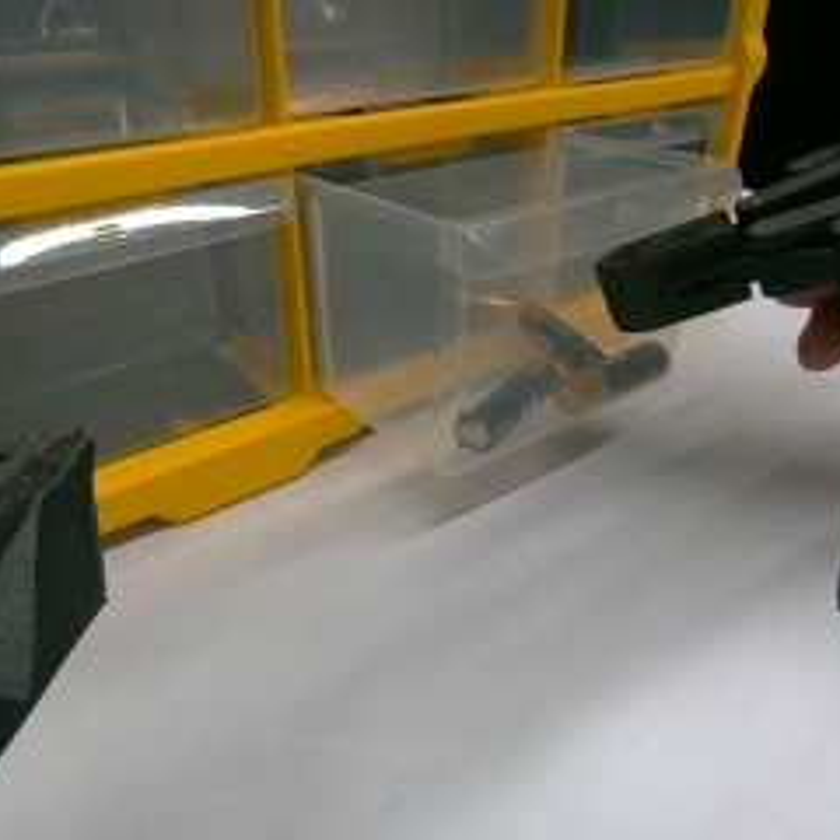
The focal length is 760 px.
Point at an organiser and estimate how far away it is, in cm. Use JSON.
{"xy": [477, 351], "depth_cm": 21.8}
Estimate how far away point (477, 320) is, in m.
0.21
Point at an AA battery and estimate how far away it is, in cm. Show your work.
Position in the image: (488, 425)
Edge pixels: (462, 445), (544, 363)
Size in pixels = sqrt((544 - 462)**2 + (445 - 363)**2) = 116 px
Actual size ~ 3.6 cm
Depth = focal length * actual size / size in pixels = 760 * 3.6 / 116 = 23.6 cm
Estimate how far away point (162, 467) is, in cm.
24.5
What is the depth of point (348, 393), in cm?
26.8
